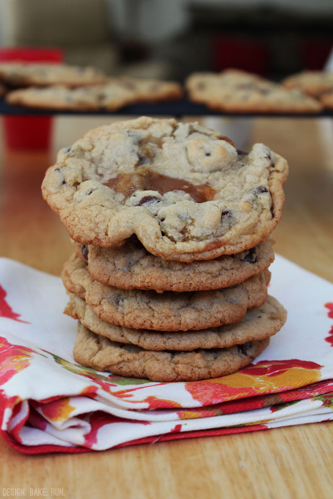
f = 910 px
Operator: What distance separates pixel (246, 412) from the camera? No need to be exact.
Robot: 0.33 metres
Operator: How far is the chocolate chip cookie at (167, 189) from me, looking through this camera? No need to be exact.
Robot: 0.35 metres
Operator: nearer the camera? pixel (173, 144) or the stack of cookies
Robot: The stack of cookies
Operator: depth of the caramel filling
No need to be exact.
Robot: 0.36 metres
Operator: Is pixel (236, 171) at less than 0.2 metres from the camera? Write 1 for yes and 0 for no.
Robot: 0
